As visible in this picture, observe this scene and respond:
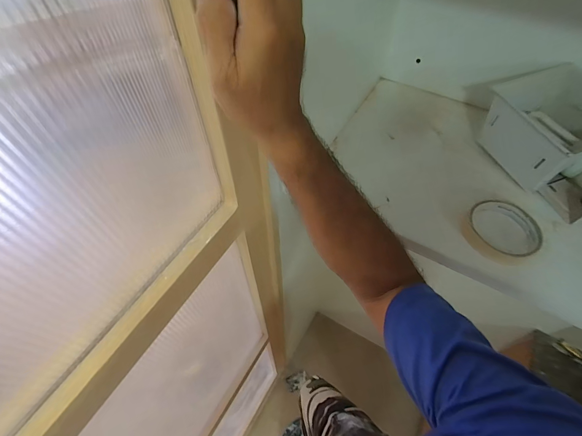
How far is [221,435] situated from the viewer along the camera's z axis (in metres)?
1.05

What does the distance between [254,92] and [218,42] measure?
0.04 m

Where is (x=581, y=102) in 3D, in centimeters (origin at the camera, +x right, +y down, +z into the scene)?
(41.5, -16.5, 43.1)

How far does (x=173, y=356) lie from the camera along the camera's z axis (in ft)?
2.76

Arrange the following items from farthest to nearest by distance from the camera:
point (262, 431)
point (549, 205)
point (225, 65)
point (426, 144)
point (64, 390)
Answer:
point (262, 431)
point (426, 144)
point (549, 205)
point (64, 390)
point (225, 65)

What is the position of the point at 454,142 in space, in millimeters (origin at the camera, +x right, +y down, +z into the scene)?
(261, -121, 483)

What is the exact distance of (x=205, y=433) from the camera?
30.97 inches

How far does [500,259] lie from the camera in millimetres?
357

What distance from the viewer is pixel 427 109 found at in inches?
20.38

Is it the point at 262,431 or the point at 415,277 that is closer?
the point at 415,277

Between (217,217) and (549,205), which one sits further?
(549,205)

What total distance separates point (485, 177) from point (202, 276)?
1.403ft

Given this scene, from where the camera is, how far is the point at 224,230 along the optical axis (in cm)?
36.3

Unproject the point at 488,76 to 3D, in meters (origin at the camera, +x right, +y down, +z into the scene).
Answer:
(0.329, -0.235, 0.503)

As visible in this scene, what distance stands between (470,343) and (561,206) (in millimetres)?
299

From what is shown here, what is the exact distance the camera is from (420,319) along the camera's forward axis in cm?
27.9

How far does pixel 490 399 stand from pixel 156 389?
2.688 ft

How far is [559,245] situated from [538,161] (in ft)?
0.37

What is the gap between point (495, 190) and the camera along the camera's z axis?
1.430 feet

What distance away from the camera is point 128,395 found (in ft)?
2.42

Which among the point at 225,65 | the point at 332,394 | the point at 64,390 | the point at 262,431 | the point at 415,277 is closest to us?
the point at 225,65

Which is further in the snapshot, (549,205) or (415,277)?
(549,205)

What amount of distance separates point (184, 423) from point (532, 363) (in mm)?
1027
